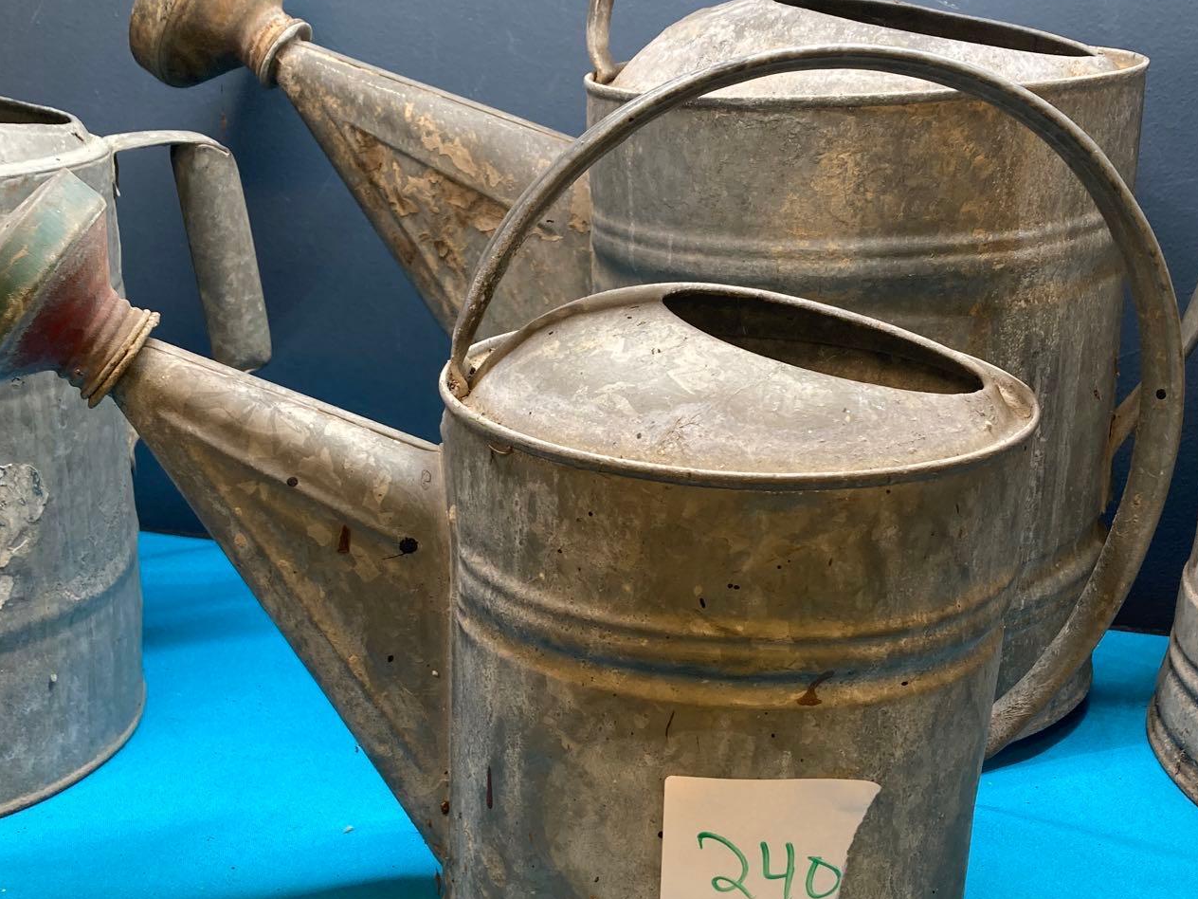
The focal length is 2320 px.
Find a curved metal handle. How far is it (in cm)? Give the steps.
Position in the image: (1118, 224)
Edges: (629, 104), (1170, 474)
Apparent size = sqrt((1170 - 629)**2 + (474 - 104)**2) = 655 px
Physical size ~ 24.2 cm
Distance = focal length * physical size / apparent size = 2320 * 24.2 / 655 = 85.7 cm
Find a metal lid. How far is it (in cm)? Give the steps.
Position in the image: (741, 387)
Edges: (445, 387), (1031, 404)
Apparent size = sqrt((1031 - 445)**2 + (404 - 387)**2) = 586 px
Physical size ~ 21.1 cm
Distance = focal length * physical size / apparent size = 2320 * 21.1 / 586 = 83.5 cm
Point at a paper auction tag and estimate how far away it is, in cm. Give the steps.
Position in the image: (756, 852)
Edges: (662, 876), (861, 823)
Apparent size = sqrt((861 - 662)**2 + (876 - 823)**2) = 206 px
Physical size ~ 7.4 cm
Distance = focal length * physical size / apparent size = 2320 * 7.4 / 206 = 83.3 cm
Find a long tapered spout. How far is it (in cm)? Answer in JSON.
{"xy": [243, 474], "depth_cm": 90.8}
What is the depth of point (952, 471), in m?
0.80
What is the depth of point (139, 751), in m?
1.15
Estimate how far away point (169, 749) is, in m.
1.15
